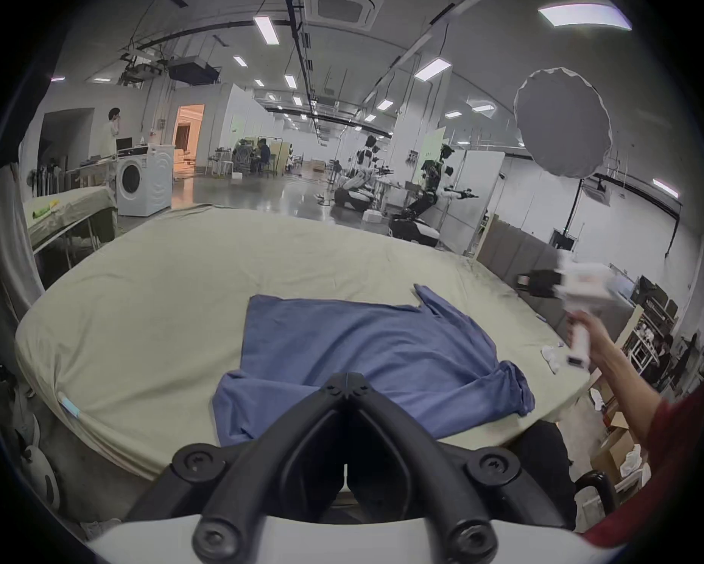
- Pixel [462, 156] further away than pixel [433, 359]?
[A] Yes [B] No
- A
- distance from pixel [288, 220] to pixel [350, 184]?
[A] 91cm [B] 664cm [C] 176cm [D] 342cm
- D
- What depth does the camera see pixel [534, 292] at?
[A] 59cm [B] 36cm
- B
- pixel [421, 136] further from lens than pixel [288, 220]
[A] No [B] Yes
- B
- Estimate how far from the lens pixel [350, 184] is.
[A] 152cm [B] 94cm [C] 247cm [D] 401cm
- D
